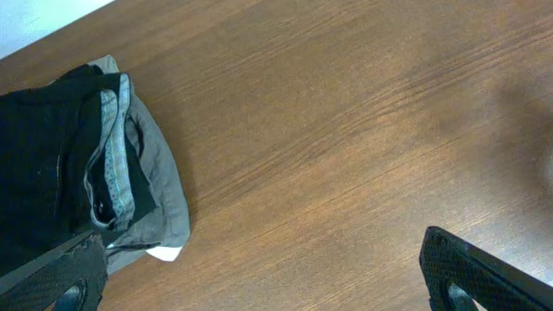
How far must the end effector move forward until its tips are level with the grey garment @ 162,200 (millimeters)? Approximately 280 millimeters.
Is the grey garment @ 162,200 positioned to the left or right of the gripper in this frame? Left.
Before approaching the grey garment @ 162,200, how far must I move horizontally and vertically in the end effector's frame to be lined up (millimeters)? Left 140 millimeters; down 203 millimeters.
